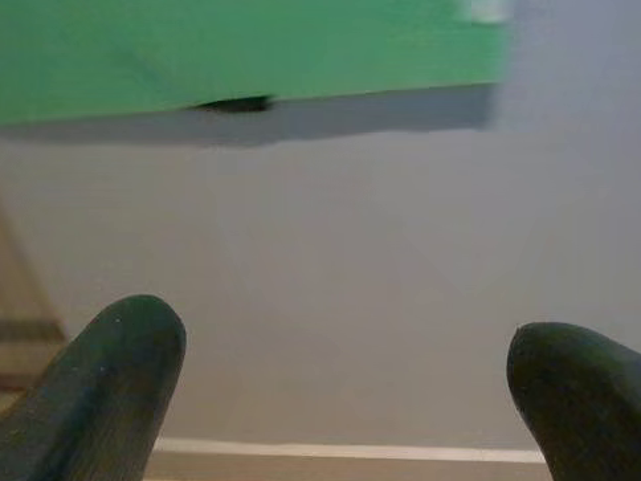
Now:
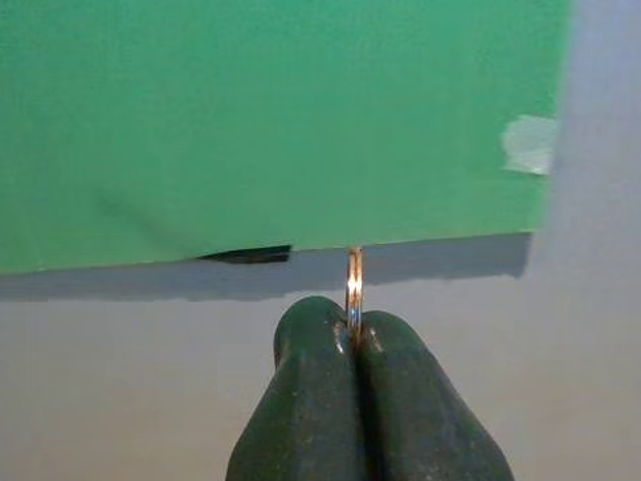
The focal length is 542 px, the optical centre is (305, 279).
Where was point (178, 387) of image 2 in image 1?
[192, 226]
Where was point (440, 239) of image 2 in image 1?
[404, 91]
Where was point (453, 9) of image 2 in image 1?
out of view
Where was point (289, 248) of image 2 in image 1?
[265, 99]
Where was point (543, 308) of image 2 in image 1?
[513, 164]
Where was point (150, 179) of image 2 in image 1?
[148, 35]
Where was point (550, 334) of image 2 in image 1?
[523, 192]
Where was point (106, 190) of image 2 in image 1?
[116, 45]
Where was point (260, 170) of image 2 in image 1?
[236, 24]
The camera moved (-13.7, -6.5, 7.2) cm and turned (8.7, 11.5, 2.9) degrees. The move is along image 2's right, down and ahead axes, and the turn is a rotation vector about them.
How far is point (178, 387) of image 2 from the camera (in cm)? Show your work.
In image 1: (192, 226)
Lens distortion: small
Corrected for the turn = (192, 226) rotated by (-8.7, -11.5, -2.9) degrees = (72, 317)
Parallax in x = 72 - 178 = -106 px
Pixels from centre = 72 - 305 = -233 px
Depth = (focal length × move right - pixels from centre × move ahead) / parallax = (542 × (-13.7) - (-233) × 7.2) / (-106) = (-7425.4 - (-1677.6)) / (-106) = -5747.8 / (-106) = 54.2 cm
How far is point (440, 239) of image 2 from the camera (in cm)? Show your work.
In image 1: (404, 91)
Lens distortion: small
Corrected for the turn = (404, 91) rotated by (-8.7, -11.5, -2.9) degrees = (285, 180)
Parallax in x = 285 - 440 = -155 px
Pixels from centre = 285 - 305 = -20 px
Depth = (focal length × move right - pixels from centre × move ahead) / parallax = (542 × (-13.7) - (-20) × 7.2) / (-155) = (-7425.4 - (-144)) / (-155) = -7281.4 / (-155) = 47.0 cm
